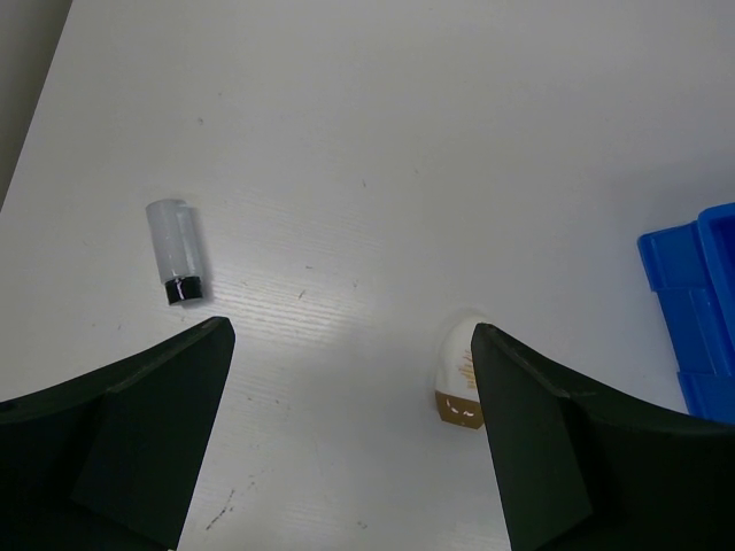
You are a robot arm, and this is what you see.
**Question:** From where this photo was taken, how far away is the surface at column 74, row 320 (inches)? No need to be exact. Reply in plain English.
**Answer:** In camera coordinates, the surface at column 74, row 320 has a depth of 16 inches.

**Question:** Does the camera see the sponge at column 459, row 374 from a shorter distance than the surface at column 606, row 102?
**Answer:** Yep

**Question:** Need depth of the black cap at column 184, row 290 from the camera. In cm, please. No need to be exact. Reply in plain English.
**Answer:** Relative to the camera, the black cap at column 184, row 290 sits at a depth of 39 centimeters.

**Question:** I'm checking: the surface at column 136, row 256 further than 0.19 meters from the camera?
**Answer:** Yep

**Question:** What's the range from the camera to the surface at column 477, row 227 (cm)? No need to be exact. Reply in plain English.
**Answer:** The surface at column 477, row 227 is at a depth of 43 centimeters.

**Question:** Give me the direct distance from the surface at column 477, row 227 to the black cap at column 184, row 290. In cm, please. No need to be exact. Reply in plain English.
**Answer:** The segment joining the surface at column 477, row 227 and the black cap at column 184, row 290 has a length of 27 centimeters.

